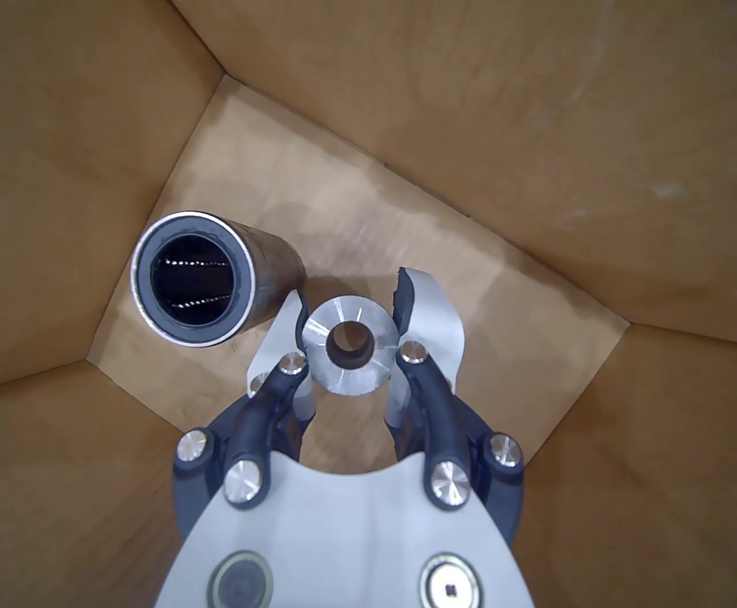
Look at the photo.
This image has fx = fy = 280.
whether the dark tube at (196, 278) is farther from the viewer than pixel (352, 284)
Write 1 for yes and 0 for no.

0

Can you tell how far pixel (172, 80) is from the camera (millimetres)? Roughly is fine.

135

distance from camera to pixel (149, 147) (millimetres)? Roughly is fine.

147

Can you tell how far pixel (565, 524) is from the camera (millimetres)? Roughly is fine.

118

